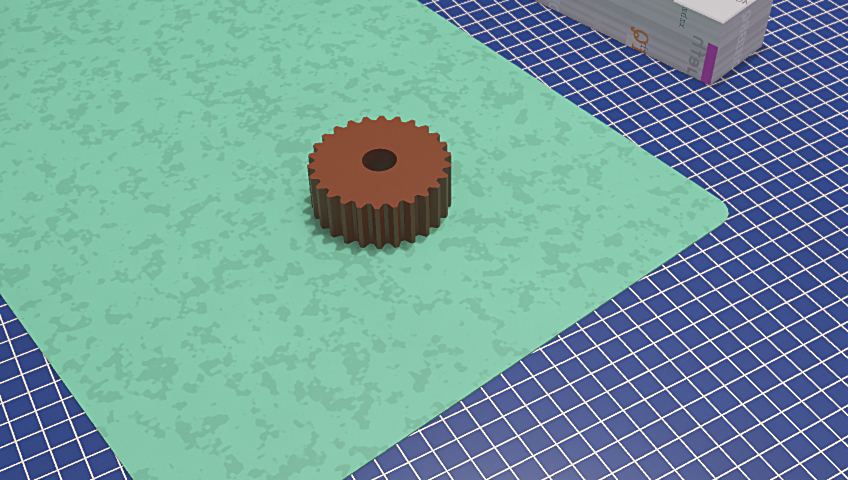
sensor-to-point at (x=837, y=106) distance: 510 mm
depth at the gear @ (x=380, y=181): 440 mm
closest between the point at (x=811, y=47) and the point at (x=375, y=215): the point at (x=375, y=215)
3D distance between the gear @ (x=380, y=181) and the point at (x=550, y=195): 78 mm
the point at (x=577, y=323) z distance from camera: 414 mm
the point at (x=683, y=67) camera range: 528 mm
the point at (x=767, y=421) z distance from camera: 380 mm
